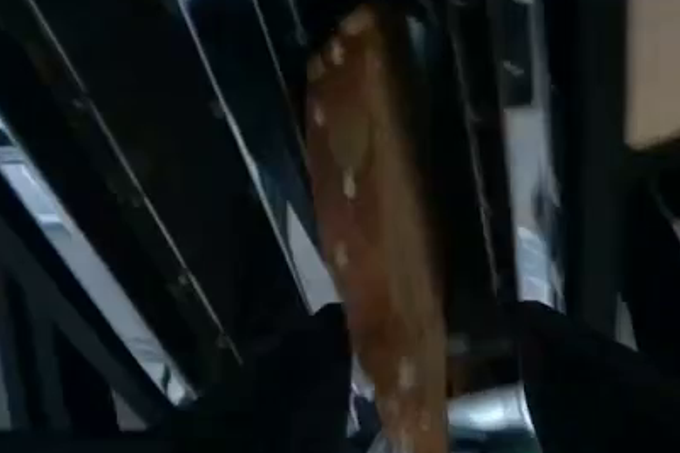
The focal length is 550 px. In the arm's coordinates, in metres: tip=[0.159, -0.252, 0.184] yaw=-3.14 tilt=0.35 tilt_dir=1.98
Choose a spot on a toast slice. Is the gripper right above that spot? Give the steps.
Toast slice: pixel (372, 211)
Going straight down, the gripper lands at: (437, 310)
Error right in the image ≈ -0.013 m
Error up in the image ≈ 0.026 m
Image right, in the arm's axes = (cos(yaw), sin(yaw)) = (cos(-3.14), sin(-3.14)) = (-1.000, -0.002)
Image up, in the arm's axes = (-sin(yaw), cos(yaw)) = (0.002, -1.000)
Move = error right × image right + error up × image up = -0.013 × (-1.000, -0.002) + 0.026 × (0.002, -1.000) = (0.013, -0.026) m
Target = tip + move = (0.159, -0.252) + (0.013, -0.026) = (0.172, -0.278) m
Length of the move = √(0.013² + (-0.026)²) = 0.029 m
Lined up (within 0.02 m)? 0.029 ≥ 0.02, so no
